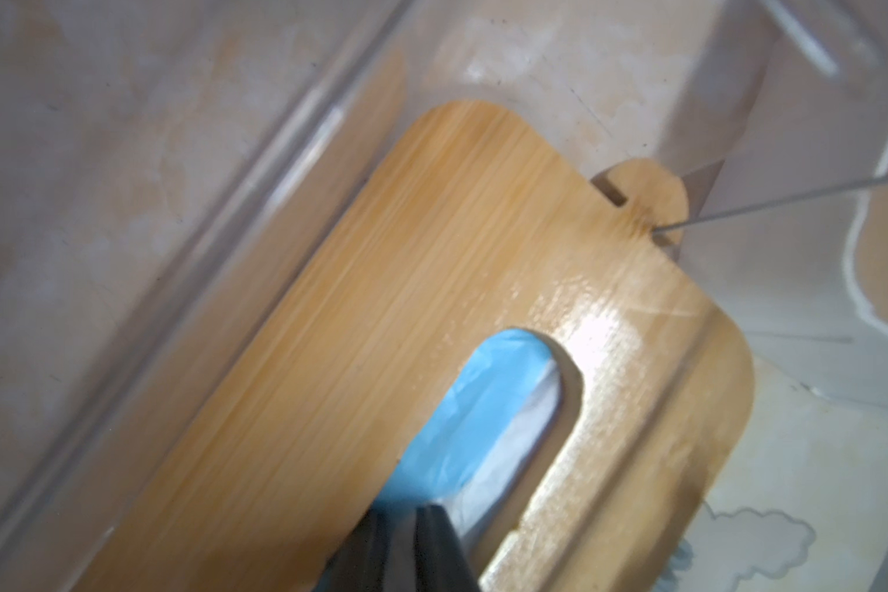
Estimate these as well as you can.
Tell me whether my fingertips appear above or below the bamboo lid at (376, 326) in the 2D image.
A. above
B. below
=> B
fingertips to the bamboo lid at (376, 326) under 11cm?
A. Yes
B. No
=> A
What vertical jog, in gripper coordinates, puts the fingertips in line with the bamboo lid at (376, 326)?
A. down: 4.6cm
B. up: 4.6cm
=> B
